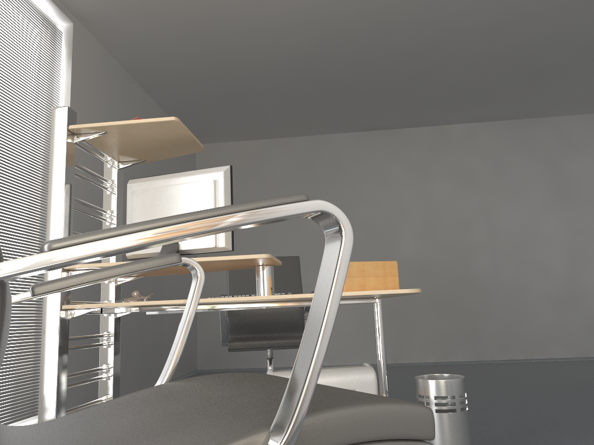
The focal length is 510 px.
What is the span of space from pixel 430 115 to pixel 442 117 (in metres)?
0.21

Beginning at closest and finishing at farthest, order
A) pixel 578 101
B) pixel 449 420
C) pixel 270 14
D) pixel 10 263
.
pixel 10 263, pixel 449 420, pixel 270 14, pixel 578 101

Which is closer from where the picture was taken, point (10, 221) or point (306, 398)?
point (306, 398)

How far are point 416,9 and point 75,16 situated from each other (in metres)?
2.66

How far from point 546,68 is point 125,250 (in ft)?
18.5

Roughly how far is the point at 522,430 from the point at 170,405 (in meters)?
2.57

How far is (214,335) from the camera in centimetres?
651

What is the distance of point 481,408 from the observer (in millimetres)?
3384

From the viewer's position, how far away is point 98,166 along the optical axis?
13.8ft

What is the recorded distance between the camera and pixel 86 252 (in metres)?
0.45

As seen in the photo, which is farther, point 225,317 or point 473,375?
point 473,375

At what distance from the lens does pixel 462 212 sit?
6.44 metres

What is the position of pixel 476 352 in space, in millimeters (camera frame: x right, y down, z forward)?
(2140, 1545, 6132)

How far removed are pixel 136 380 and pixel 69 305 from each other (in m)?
2.94

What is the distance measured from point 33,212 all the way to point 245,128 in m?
3.42

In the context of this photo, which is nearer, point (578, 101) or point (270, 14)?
point (270, 14)

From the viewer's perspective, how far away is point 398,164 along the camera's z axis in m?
6.63

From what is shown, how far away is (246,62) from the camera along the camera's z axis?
4799mm

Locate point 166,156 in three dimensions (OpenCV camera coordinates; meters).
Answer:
(-0.65, -0.33, 2.56)

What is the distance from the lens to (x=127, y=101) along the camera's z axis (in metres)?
4.84

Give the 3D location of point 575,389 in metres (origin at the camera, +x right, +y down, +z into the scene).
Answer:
(2.14, 1.29, 3.95)

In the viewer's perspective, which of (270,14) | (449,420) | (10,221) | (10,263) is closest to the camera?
(10,263)

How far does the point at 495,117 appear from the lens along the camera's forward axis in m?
6.47
